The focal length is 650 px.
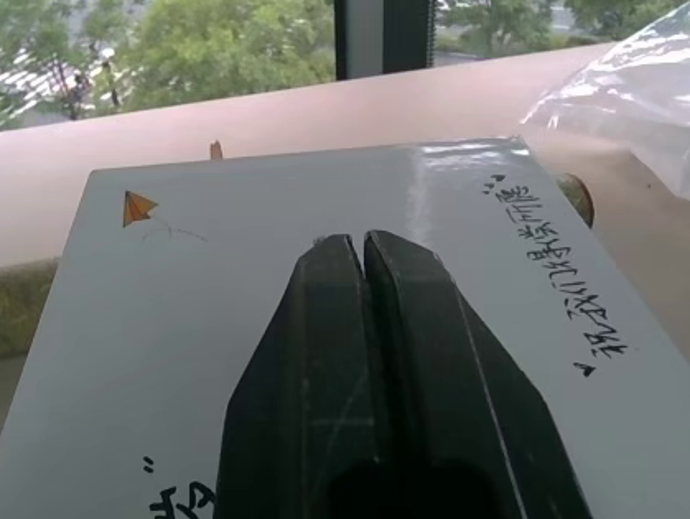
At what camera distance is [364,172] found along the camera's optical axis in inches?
6.38

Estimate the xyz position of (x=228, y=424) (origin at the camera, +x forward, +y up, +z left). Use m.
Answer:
(0.066, -0.016, 0.012)

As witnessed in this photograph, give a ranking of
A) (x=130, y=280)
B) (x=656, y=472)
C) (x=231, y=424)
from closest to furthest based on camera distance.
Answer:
(x=231, y=424) < (x=656, y=472) < (x=130, y=280)

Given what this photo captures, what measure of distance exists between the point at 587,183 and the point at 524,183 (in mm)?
303

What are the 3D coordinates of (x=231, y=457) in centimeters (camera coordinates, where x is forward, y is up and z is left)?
(6.3, -1.9, 1.1)

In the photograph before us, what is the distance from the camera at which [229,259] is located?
0.467 feet

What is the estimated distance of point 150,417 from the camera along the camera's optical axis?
0.11m

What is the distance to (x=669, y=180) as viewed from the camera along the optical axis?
0.39 m

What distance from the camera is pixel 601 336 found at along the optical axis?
126 mm

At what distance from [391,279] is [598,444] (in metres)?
0.05

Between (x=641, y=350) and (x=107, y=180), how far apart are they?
128 mm

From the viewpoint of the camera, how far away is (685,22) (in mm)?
416

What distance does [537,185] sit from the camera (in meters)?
0.16

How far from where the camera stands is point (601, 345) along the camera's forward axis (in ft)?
0.41

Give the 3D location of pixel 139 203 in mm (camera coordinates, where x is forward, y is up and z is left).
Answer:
(157, 14, 51)

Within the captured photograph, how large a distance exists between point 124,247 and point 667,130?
350 mm

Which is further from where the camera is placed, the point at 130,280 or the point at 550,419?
the point at 130,280

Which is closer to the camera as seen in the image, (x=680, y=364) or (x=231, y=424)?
(x=231, y=424)

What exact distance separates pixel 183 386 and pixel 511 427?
0.221 feet

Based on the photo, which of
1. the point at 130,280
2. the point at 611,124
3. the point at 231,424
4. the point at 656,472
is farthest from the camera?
the point at 611,124

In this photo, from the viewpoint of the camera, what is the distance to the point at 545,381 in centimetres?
12.0

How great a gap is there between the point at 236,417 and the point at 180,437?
45 millimetres
